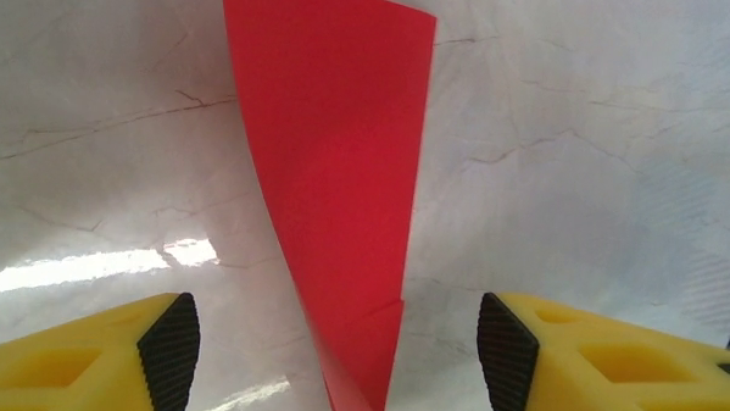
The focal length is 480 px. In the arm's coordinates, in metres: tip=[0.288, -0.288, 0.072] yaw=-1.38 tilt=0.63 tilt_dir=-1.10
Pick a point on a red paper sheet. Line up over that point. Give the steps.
Red paper sheet: at (330, 60)
Where the gripper would land: (229, 220)
Gap right in the image ≈ 0.030 m
Gap up in the image ≈ 0.042 m
Image right, in the arm's axes = (cos(yaw), sin(yaw)) = (cos(-1.38), sin(-1.38)) = (0.190, -0.982)
Image up, in the arm's axes = (-sin(yaw), cos(yaw)) = (0.982, 0.190)
Move = gap right × image right + gap up × image up = 0.030 × (0.190, -0.982) + 0.042 × (0.982, 0.190) = (0.047, -0.021) m
New position = tip + move = (0.288, -0.288) + (0.047, -0.021) = (0.335, -0.309) m
Distance to move = √(0.047² + (-0.021)²) = 0.051 m
Lined up already (within 0.02 m)? 0.051 ≥ 0.02, so no
